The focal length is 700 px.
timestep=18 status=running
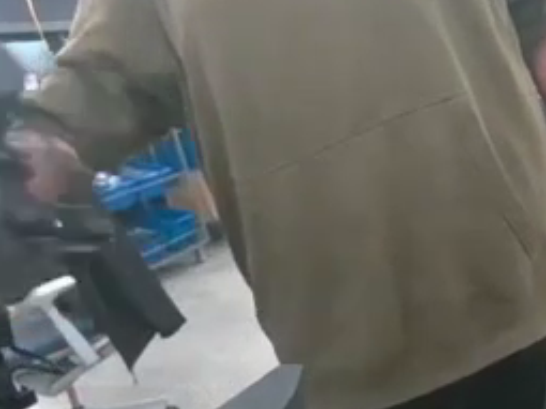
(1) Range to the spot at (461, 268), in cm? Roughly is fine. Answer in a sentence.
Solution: The spot at (461, 268) sits 61 cm from the camera.
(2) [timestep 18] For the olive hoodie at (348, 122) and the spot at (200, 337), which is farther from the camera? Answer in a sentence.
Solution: Given the olive hoodie at (348, 122) and the spot at (200, 337), the farther one from the lens is the spot at (200, 337).
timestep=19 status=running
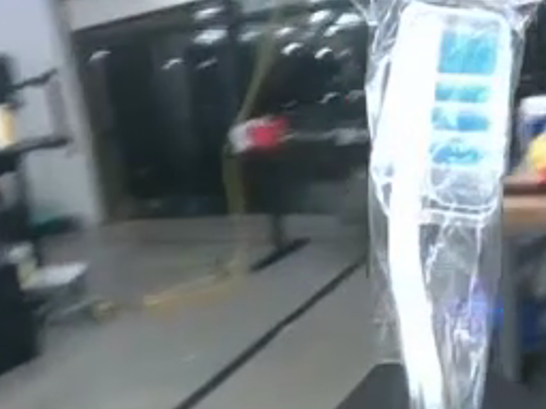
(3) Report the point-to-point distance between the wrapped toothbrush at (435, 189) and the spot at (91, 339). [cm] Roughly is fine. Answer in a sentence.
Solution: The distance separating the wrapped toothbrush at (435, 189) and the spot at (91, 339) is roughly 381 cm.
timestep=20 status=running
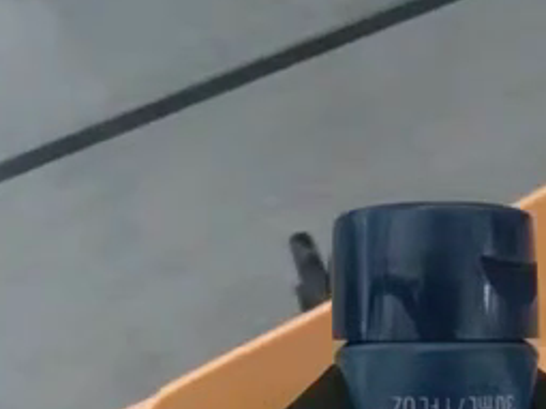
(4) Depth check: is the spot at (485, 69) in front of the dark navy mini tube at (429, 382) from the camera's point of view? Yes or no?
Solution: no
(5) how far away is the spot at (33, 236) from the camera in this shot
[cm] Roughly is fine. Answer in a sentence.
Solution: The range from the camera to the spot at (33, 236) is 167 cm.
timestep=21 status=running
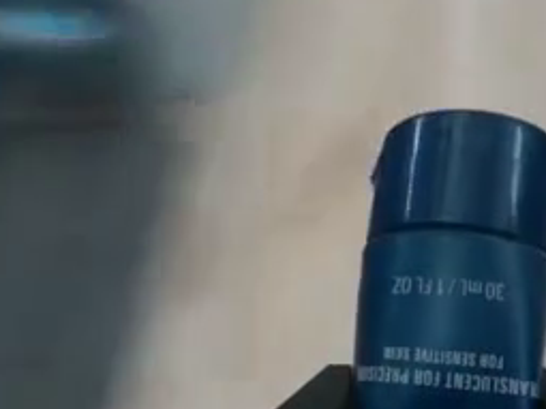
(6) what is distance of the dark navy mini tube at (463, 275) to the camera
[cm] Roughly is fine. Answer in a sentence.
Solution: The depth at the dark navy mini tube at (463, 275) is 9 cm.
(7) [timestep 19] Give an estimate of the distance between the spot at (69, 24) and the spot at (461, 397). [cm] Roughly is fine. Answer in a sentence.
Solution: The real-world distance between the spot at (69, 24) and the spot at (461, 397) is approximately 575 cm.
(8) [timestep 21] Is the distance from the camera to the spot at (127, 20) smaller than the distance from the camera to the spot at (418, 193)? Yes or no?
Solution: no
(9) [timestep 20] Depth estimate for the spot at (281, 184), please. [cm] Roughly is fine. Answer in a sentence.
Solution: Seen from the camera, the spot at (281, 184) lies at a depth of 156 cm.
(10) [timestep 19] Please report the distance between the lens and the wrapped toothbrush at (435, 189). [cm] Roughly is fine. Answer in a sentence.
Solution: The z-distance from the camera to the wrapped toothbrush at (435, 189) is 9 cm.
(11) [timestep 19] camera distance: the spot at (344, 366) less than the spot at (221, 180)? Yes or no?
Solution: yes
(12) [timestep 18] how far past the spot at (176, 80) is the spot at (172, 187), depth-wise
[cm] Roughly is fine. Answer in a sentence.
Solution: Taking the spot at (176, 80) as the reference, the spot at (172, 187) is farther away by 415 cm.
